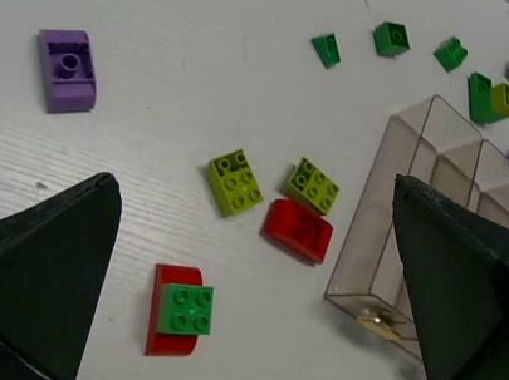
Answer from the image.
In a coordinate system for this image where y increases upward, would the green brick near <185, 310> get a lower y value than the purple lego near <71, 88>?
yes
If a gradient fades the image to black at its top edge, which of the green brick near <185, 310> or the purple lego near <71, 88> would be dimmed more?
the purple lego
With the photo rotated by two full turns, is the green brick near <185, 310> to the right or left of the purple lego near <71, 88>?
right
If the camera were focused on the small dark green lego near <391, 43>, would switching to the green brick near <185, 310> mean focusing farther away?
no
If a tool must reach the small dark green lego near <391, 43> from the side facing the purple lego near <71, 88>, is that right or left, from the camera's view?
left
